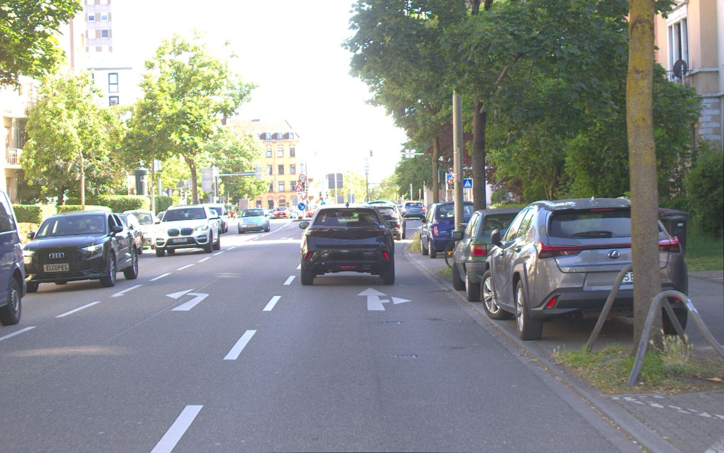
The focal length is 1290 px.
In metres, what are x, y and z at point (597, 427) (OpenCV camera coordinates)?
(1.65, 1.41, 8.94)

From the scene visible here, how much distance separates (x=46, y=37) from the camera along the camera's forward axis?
23189 millimetres

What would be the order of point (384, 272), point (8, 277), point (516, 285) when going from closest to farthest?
1. point (516, 285)
2. point (8, 277)
3. point (384, 272)

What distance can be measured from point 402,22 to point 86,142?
17027 mm

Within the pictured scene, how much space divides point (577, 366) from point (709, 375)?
1.61 metres

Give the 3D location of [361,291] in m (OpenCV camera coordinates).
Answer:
(0.03, 1.21, 22.64)

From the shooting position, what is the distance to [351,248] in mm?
23406

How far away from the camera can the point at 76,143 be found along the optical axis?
38.2m

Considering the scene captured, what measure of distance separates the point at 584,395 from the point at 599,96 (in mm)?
11535

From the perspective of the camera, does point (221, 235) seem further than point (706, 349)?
Yes

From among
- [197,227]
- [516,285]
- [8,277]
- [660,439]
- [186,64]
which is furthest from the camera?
[186,64]

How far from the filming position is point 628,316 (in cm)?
1357

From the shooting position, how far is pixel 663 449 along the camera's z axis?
8.04m

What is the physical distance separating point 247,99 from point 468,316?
5097 cm

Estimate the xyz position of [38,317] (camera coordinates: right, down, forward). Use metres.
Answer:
(-4.72, 1.39, 18.99)

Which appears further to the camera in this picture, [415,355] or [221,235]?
[221,235]

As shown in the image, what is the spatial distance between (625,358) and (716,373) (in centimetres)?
106

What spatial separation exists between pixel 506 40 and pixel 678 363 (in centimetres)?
1051

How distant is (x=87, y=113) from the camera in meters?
39.0

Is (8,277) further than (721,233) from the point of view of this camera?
No

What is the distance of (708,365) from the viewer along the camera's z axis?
11.4 metres

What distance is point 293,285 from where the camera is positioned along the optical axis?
80.3ft

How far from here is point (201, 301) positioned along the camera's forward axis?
20429 millimetres
